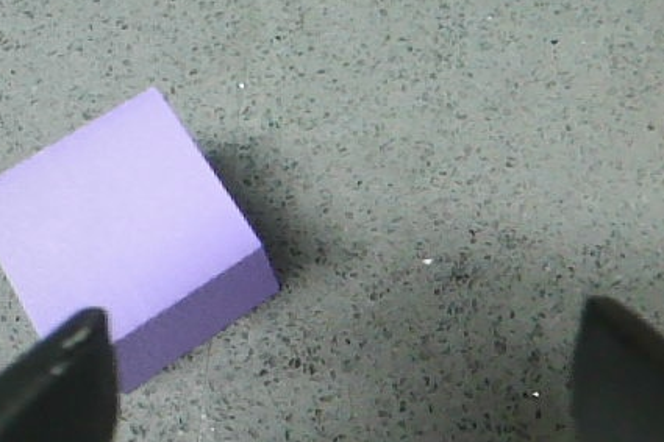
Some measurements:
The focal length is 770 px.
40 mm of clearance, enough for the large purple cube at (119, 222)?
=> No
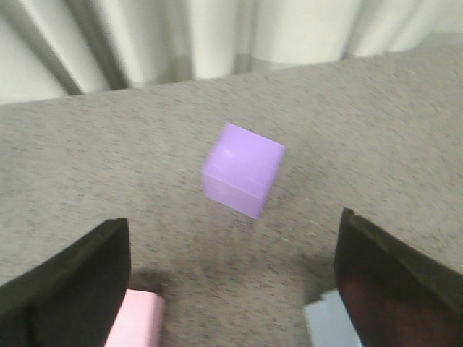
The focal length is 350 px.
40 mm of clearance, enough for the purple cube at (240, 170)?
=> No
